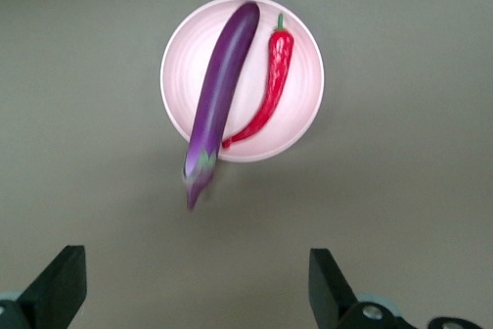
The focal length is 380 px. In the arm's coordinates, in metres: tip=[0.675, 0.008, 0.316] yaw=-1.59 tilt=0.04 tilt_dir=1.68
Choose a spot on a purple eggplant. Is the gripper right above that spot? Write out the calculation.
Purple eggplant: at (234, 43)
Spot straight below the gripper: (224, 139)
Offset right in the picture: about 0.014 m
Offset up in the picture: about 0.114 m
Picture right, in the arm's axes = (cos(yaw), sin(yaw)) = (cos(-1.59), sin(-1.59)) = (-0.019, -1.000)
Picture up, in the arm's axes = (-sin(yaw), cos(yaw)) = (1.000, -0.019)
Move = offset right * picture right + offset up * picture up = 0.014 * (-0.019, -1.000) + 0.114 * (1.000, -0.019) = (0.114, -0.016) m
Goal = tip + move = (0.675, 0.008) + (0.114, -0.016) = (0.789, -0.008) m
Length of the move = sqrt(0.114^2 + (-0.016)^2) = 0.115 m
Lined up (within 0.02 m)? 0.115 >= 0.02, so no
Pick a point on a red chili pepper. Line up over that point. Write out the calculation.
Red chili pepper: at (282, 41)
Spot straight below the gripper: (224, 139)
Offset right in the picture: about 0.072 m
Offset up in the picture: about 0.117 m
Picture right, in the arm's axes = (cos(yaw), sin(yaw)) = (cos(-1.59), sin(-1.59)) = (-0.019, -1.000)
Picture up, in the arm's axes = (-sin(yaw), cos(yaw)) = (1.000, -0.019)
Move = offset right * picture right + offset up * picture up = 0.072 * (-0.019, -1.000) + 0.117 * (1.000, -0.019) = (0.116, -0.074) m
Goal = tip + move = (0.675, 0.008) + (0.116, -0.074) = (0.791, -0.066) m
Length of the move = sqrt(0.116^2 + (-0.074)^2) = 0.138 m
Already lined up (within 0.02 m)? 0.138 >= 0.02, so no
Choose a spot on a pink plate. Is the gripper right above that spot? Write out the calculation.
Pink plate: at (193, 41)
Spot straight below the gripper: (224, 139)
Offset right in the picture: about -0.037 m
Offset up in the picture: about 0.120 m
Picture right, in the arm's axes = (cos(yaw), sin(yaw)) = (cos(-1.59), sin(-1.59)) = (-0.019, -1.000)
Picture up, in the arm's axes = (-sin(yaw), cos(yaw)) = (1.000, -0.019)
Move = offset right * picture right + offset up * picture up = -0.037 * (-0.019, -1.000) + 0.120 * (1.000, -0.019) = (0.121, 0.035) m
Goal = tip + move = (0.675, 0.008) + (0.121, 0.035) = (0.796, 0.043) m
Length of the move = sqrt(0.121^2 + 0.035^2) = 0.126 m
Lined up (within 0.02 m)? 0.126 >= 0.02, so no
